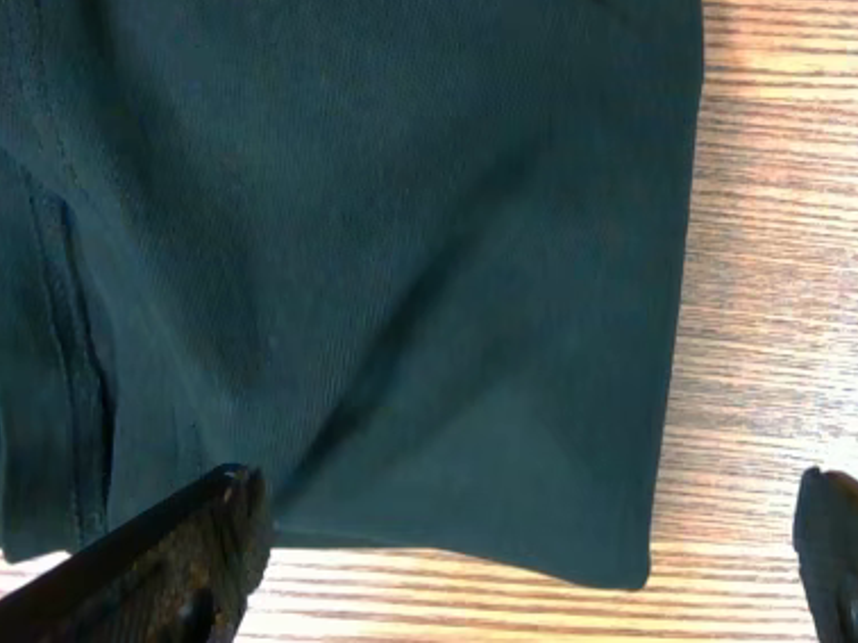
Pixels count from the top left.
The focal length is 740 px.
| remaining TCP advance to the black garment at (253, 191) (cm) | 8.4 |
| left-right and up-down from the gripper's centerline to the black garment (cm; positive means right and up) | [-6.4, +1.0] |
